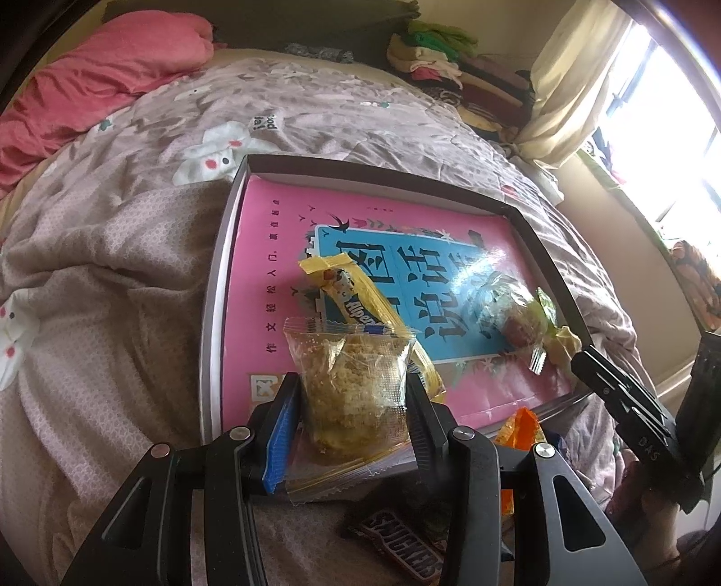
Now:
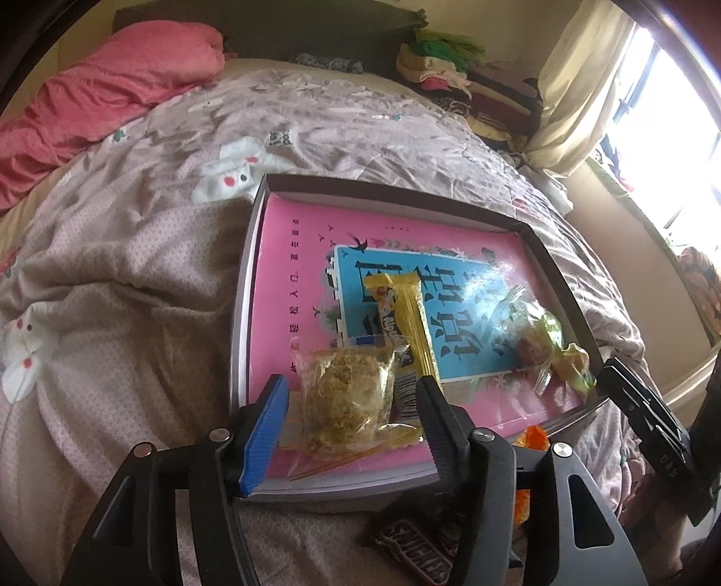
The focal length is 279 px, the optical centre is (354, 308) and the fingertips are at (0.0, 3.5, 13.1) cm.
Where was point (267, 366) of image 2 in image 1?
[241, 345]
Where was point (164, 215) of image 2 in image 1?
[143, 196]
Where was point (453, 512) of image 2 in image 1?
[436, 502]
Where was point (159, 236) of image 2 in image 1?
[137, 217]
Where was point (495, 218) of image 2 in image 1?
[482, 201]
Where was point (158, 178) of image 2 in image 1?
[140, 163]
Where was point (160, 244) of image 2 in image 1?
[138, 225]
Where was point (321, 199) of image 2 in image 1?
[303, 180]
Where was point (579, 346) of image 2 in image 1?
[570, 330]
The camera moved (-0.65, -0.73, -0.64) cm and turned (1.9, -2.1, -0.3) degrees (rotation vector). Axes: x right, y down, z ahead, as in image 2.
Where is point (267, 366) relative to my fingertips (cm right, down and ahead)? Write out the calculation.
In image 1: (241, 345)
Lens distortion: too large to triangulate
Depth ~ 14.7 cm
Right of the camera ~ -4.8 cm
Down from the camera ~ 3.2 cm
From the fingertips = (right, down, depth) - fingertips = (-4.8, 3.2, 14.7) - (0.0, 3.5, 13.1) = (-4.8, -0.3, 1.6) cm
Between the fingers? no
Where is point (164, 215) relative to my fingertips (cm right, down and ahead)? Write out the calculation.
In image 1: (143, 196)
Lens distortion: too large to triangulate
Depth ~ 15.5 cm
Right of the camera ~ -13.4 cm
Down from the camera ~ -6.6 cm
From the fingertips = (right, down, depth) - fingertips = (-13.4, -6.6, 15.5) - (0.0, 3.5, 13.1) = (-13.4, -10.1, 2.4) cm
Between the fingers? no
